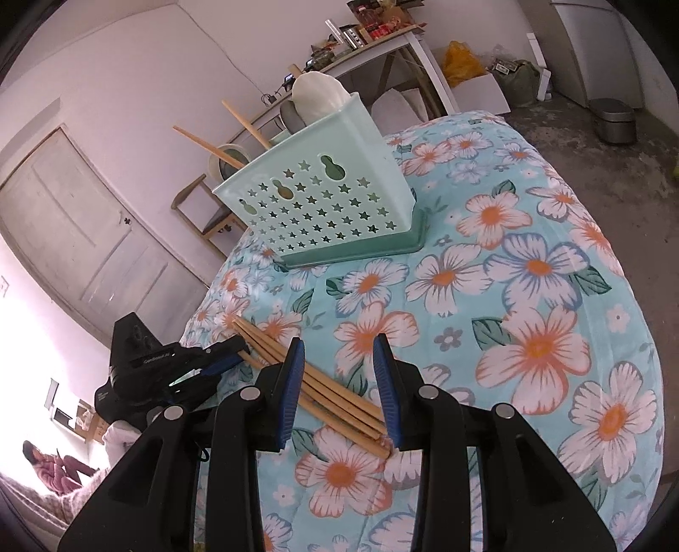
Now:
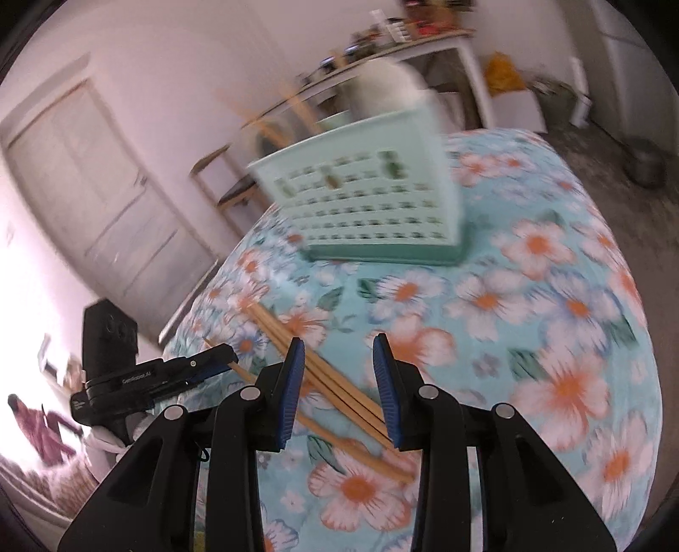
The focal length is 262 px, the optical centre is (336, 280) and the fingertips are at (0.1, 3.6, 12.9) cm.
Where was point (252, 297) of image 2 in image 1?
[235, 313]
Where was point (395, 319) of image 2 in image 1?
[360, 310]
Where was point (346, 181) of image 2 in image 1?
[297, 190]
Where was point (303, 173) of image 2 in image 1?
[259, 189]
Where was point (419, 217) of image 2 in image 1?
[368, 211]
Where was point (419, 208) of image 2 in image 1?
[367, 202]
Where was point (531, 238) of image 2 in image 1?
[485, 211]
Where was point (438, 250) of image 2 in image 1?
[394, 239]
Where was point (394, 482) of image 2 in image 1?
[372, 465]
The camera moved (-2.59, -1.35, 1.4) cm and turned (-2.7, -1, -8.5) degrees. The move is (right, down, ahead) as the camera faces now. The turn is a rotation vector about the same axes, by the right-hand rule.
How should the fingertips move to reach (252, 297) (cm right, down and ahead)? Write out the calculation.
In image 1: (235, 313)
Lens distortion: too large to triangulate
Estimated depth ≈ 31.4 cm
Right of the camera ≈ -10.5 cm
Down from the camera ≈ 2.1 cm
Offset = (right, down, depth) - fingertips = (-10.5, 2.1, 31.4) - (0.1, 3.6, 12.9) = (-10.6, -1.5, 18.5) cm
Between the fingers? no
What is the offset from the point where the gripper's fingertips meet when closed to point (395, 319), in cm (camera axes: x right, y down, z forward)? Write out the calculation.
In image 1: (360, 310)
Lens distortion: small
Without the rotation = (360, 310) rotated by (2.7, 1, 8.5) degrees = (361, 301)
Parallax in x = 361 - 395 = -34 px
Pixels from centre = 361 - 336 = 25 px
Depth = (focal length × move right - pixels from centre × move ahead) / parallax = (262 × (-2.59) - 25 × 1.4) / (-34) = (-678.58 - 35) / (-34) = -713.58 / (-34) = 21.0 cm
Right of the camera = (x - centre x) × depth / focal length = (395 - 336) × 21.0 / 262 = 4.7 cm
Down from the camera = (y - centre y) × depth / focal length = (319 - 280) × 21.0 / 262 = 3.1 cm
Offset = (right, down, depth) - fingertips = (4.7, 3.1, 21.0) - (0.1, 3.6, 12.9) = (4.6, -0.5, 8.1) cm
Between the fingers? no
